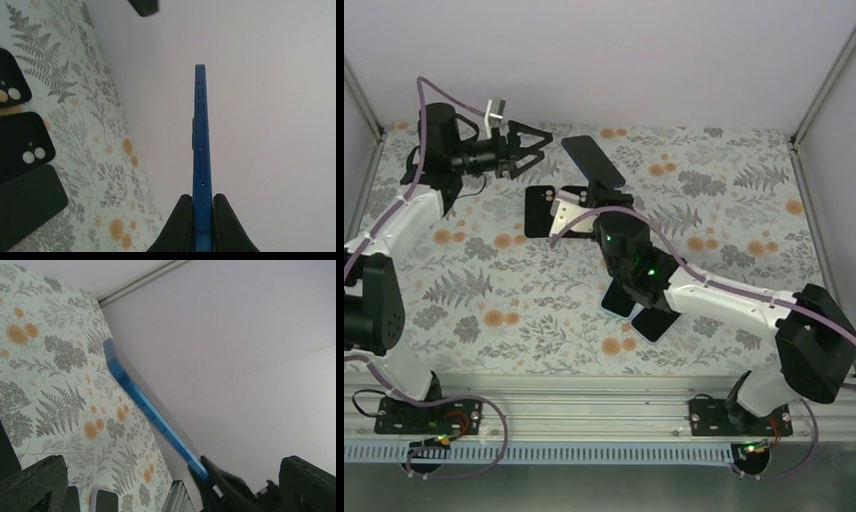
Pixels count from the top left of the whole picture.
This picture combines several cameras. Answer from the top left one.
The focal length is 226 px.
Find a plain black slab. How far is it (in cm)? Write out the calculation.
Position in the image: (19, 204)
Edges: (4, 183), (27, 235)
Apparent span = √((27 - 4)² + (235 - 183)²) = 57 px
Physical span ≈ 6.9 cm
Depth = focal length · physical span / apparent span = 226 · 6.9 / 57 = 27.4 cm
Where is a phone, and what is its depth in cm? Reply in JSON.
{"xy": [202, 130], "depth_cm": 11.3}
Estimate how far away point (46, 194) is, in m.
0.308
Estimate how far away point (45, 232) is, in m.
0.305
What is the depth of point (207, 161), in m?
0.100
